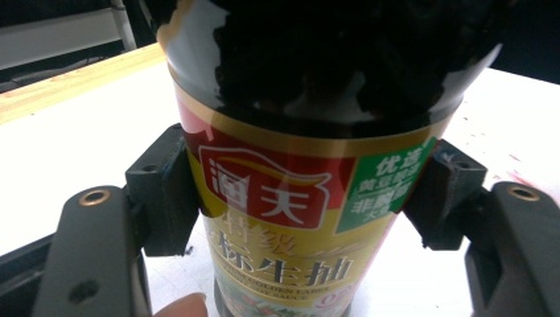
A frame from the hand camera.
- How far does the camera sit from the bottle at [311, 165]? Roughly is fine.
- approximately 2 in
